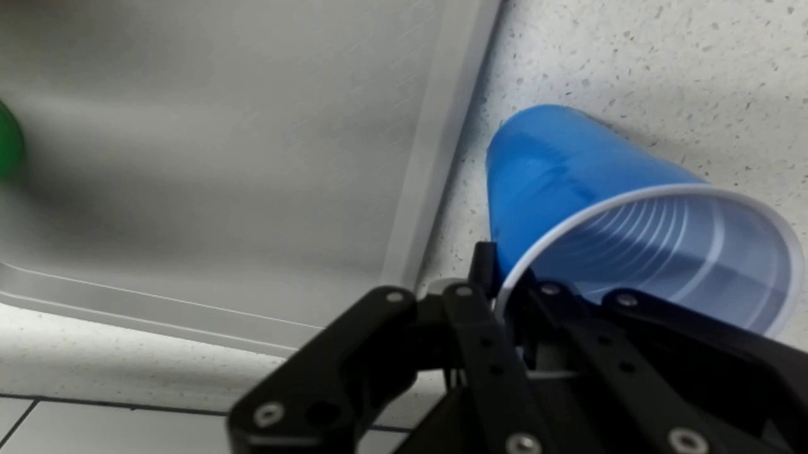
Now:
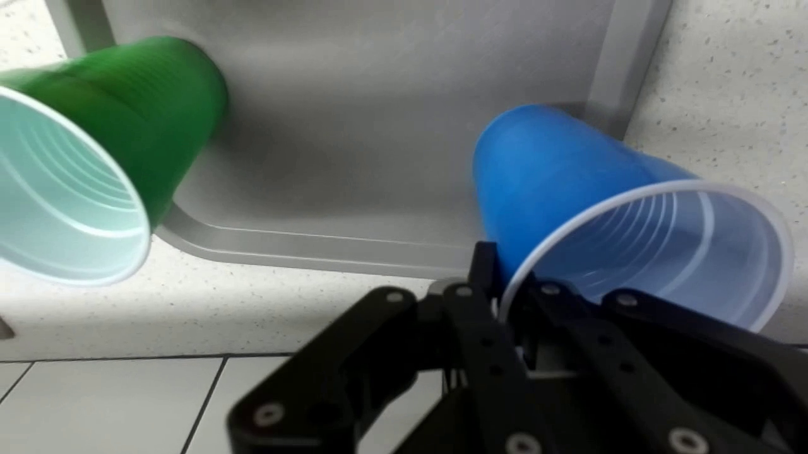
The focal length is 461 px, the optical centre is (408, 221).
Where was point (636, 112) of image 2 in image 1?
[448, 220]
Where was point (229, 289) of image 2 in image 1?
[38, 331]
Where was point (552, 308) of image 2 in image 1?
on the gripper
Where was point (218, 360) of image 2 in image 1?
[28, 402]
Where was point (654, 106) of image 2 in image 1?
[464, 217]
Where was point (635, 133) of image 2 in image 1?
[449, 239]
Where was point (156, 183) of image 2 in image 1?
out of view
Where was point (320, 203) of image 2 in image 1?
[133, 260]
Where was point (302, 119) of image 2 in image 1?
[108, 176]
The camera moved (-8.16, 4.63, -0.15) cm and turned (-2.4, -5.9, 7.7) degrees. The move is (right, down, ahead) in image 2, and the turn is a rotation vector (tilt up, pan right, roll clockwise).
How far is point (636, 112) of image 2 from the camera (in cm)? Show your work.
In image 1: (448, 220)
Lens distortion: small
Corrected for the turn = (448, 220) rotated by (2.4, 5.9, -7.7) degrees = (495, 192)
Shift in x = 495 - 636 = -141 px
Pixels from centre = 495 - 408 = 87 px
Depth = (focal length * move right - pixels from centre * move ahead) / shift = (461 * (-8.16) - 87 * (-0.15)) / (-141) = (-3761.76 - (-13.05)) / (-141) = -3748.71 / (-141) = 26.6 cm
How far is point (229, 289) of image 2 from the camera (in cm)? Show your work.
In image 1: (38, 331)
Lens distortion: small
Corrected for the turn = (38, 331) rotated by (2.4, 5.9, -7.7) degrees = (128, 345)
Shift in x = 128 - 229 = -101 px
Pixels from centre = 128 - 408 = -280 px
Depth = (focal length * move right - pixels from centre * move ahead) / shift = (461 * (-8.16) - (-280) * (-0.15)) / (-101) = (-3761.76 - 42) / (-101) = -3803.76 / (-101) = 37.7 cm
